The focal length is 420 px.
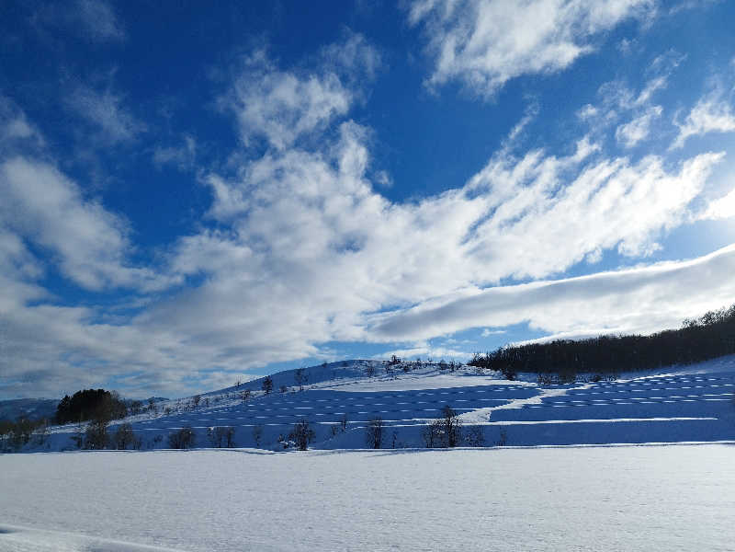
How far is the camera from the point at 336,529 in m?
4.58

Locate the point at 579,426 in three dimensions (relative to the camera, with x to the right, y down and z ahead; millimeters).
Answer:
(13403, 9507, 26531)

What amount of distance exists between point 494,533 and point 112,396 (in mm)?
89373

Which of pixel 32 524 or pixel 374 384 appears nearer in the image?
pixel 32 524

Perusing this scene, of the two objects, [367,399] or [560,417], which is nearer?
[560,417]

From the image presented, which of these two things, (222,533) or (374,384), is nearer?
(222,533)

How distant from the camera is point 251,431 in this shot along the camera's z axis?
129ft

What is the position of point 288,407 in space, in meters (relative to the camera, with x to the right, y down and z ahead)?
(-10.58, 17.42, 55.78)

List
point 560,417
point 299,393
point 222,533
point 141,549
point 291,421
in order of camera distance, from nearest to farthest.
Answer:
point 141,549
point 222,533
point 560,417
point 291,421
point 299,393

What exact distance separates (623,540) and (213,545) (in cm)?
390

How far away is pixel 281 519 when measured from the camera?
5.08m

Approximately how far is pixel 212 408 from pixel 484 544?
224 feet

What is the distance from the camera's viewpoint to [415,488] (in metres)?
7.14

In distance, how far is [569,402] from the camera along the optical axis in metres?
41.4

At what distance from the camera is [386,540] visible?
13.6ft

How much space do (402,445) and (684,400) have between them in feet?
88.4

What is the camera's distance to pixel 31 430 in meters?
49.9

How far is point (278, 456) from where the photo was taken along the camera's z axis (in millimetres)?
13664

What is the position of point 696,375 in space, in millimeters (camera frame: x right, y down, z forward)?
(52348, 15843, 66625)

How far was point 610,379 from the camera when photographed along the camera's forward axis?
7812cm

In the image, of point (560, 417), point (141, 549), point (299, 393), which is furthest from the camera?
point (299, 393)

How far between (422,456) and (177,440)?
3152 cm

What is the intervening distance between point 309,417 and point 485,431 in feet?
75.5
